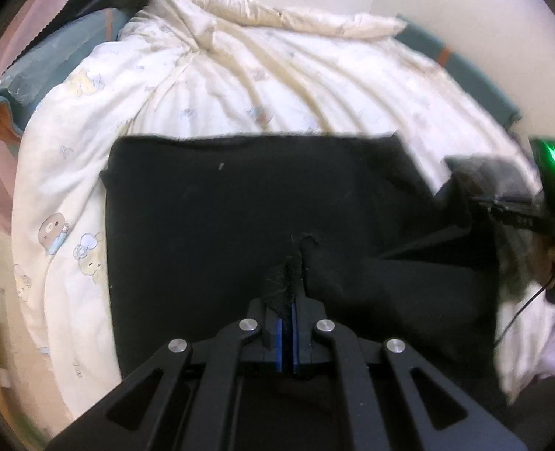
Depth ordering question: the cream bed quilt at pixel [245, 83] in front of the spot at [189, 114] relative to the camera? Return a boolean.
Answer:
False
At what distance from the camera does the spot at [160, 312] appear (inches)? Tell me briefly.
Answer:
The depth of the spot at [160, 312] is 6.6 inches.
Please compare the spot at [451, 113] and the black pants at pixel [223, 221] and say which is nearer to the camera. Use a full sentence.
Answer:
Between the spot at [451, 113] and the black pants at pixel [223, 221], the one that comes first in depth is the black pants at pixel [223, 221].
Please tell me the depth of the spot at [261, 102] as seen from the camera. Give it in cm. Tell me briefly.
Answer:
The depth of the spot at [261, 102] is 33.6 centimeters.
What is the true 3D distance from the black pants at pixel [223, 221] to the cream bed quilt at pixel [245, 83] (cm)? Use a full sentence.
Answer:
Going straight from the black pants at pixel [223, 221] to the cream bed quilt at pixel [245, 83] covers 29.7 centimeters.
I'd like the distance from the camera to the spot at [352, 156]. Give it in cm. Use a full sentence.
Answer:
From the lens, the spot at [352, 156] is about 28.3 centimeters away.
